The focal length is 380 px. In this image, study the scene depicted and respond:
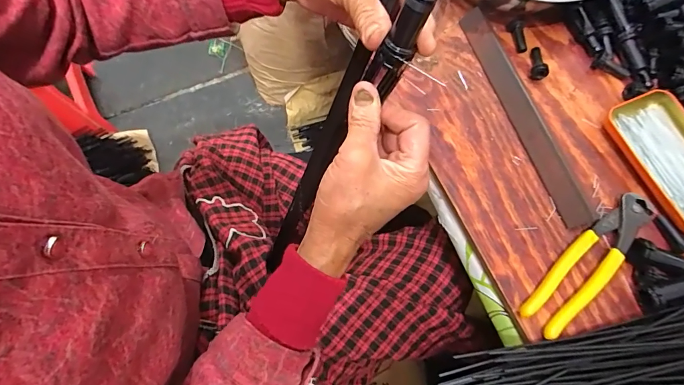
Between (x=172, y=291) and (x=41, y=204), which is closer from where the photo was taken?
(x=41, y=204)

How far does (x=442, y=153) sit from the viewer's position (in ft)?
1.307

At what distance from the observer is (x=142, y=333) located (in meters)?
0.240

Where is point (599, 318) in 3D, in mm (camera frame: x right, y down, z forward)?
(233, 114, 344)

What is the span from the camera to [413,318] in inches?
17.30

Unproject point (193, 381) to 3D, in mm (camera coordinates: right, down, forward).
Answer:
(-109, 138, 277)

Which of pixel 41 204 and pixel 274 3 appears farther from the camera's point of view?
pixel 274 3

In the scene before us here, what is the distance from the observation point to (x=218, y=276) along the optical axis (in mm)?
426

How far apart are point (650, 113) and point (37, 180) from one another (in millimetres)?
540

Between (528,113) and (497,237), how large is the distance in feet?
0.455

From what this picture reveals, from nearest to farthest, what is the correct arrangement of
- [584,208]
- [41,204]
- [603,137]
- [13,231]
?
[13,231], [41,204], [584,208], [603,137]

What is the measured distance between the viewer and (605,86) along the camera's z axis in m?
0.425

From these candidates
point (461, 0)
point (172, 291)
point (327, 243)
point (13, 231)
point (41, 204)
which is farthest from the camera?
point (461, 0)

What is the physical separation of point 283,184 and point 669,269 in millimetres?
445

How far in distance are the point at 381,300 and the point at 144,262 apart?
25.9cm

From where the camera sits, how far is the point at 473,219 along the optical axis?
37.5 cm

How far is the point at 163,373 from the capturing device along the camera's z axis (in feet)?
0.812

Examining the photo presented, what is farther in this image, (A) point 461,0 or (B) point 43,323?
(A) point 461,0

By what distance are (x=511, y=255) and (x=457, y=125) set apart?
14.6 cm

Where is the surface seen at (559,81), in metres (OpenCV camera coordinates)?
(0.246, -0.126, 0.429)

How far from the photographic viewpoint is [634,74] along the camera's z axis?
0.422 metres

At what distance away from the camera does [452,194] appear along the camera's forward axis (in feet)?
1.261

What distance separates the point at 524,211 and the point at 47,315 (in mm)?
381
